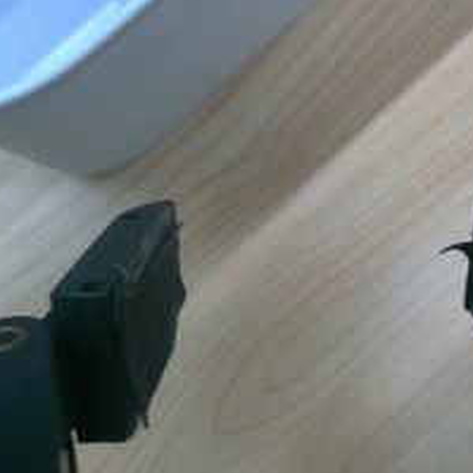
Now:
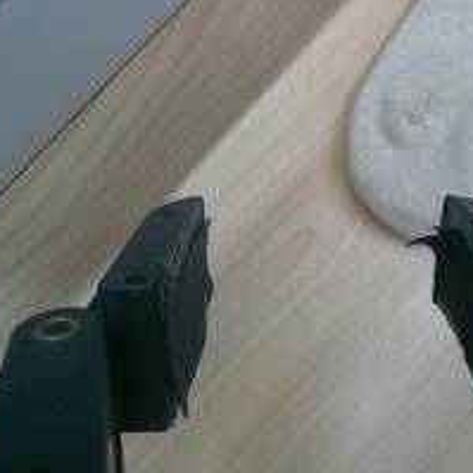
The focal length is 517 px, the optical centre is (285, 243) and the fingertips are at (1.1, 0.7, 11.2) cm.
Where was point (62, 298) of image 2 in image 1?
[238, 229]
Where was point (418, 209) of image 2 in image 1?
out of view
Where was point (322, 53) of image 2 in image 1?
out of view
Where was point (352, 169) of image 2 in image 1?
out of view
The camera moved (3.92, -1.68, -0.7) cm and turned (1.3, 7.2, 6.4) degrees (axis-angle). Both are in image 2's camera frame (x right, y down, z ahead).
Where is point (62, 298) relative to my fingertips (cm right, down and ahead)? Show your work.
Match in image 1: (238, 229)
Lens distortion: small
Corrected for the turn = (238, 229) rotated by (-1.3, -7.2, -6.4) degrees = (171, 250)
Parallax in x = 171 - 62 = 109 px
Pixels from centre = 171 - 285 = -114 px
Depth = (focal length * move right - pixels from centre * move ahead) / parallax = (517 * 3.92 - (-114) * (-0.7)) / 109 = (2026.64 - 79.8) / 109 = 1946.84 / 109 = 17.9 cm
Right of the camera = (x - centre x) * depth / focal length = (62 - 285) * 17.9 / 517 = -7.7 cm
Down from the camera = (y - centre y) * depth / focal length = (298 - 243) * 17.9 / 517 = 1.9 cm
Offset = (right, down, depth) - fingertips = (-7.7, 1.9, 17.9) - (1.1, 0.7, 11.2) = (-8.8, 1.2, 6.7) cm
If I closed now, would that point be between the fingertips? no
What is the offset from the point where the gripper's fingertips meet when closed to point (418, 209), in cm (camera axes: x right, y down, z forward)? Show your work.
Match in image 1: out of view, so can't triangulate
Depth ≈ 19.0 cm
Right of the camera = (x - centre x) * depth / focal length = (418 - 285) * 19.0 / 517 = 4.9 cm
Down from the camera = (y - centre y) * depth / focal length = (209 - 243) * 19.0 / 517 = -1.2 cm
Offset = (right, down, depth) - fingertips = (4.9, -1.2, 19.0) - (1.1, 0.7, 11.2) = (3.8, -1.9, 7.8) cm
If I closed now, would that point be between the fingertips? no
